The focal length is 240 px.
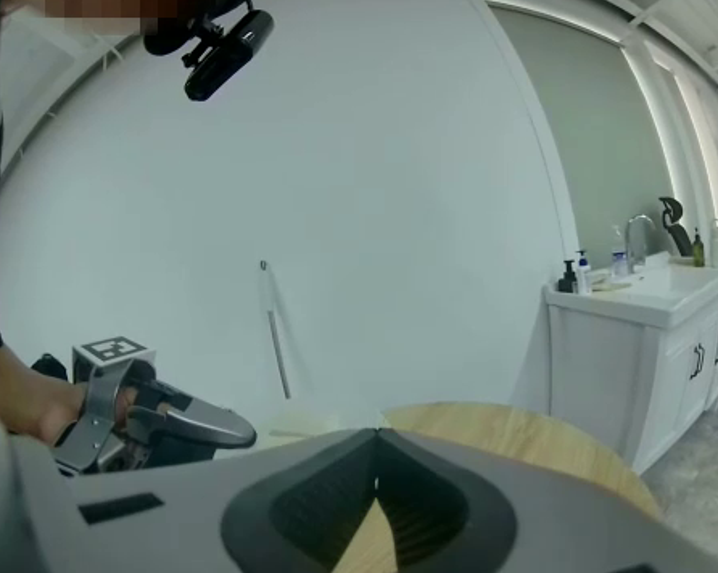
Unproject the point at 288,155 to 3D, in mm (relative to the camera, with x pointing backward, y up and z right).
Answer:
(-815, 466, -253)

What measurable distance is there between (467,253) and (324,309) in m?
0.533

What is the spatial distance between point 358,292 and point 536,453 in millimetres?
662

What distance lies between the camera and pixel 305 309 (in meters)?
0.826

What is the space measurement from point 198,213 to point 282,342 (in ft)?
1.902

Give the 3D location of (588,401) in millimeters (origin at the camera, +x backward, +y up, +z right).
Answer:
(-578, -392, 797)

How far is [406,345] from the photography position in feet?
2.672

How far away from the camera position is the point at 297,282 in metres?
0.825

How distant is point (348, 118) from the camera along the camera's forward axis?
80.1 centimetres

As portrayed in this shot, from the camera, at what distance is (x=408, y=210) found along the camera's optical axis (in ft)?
2.630

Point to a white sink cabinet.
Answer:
[643,342]

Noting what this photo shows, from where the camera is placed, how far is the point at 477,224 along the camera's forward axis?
31.15 inches

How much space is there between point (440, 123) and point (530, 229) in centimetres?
51.9

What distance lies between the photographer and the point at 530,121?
765mm

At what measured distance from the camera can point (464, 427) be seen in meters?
0.365

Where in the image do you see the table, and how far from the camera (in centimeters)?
(546, 445), 25.1 centimeters
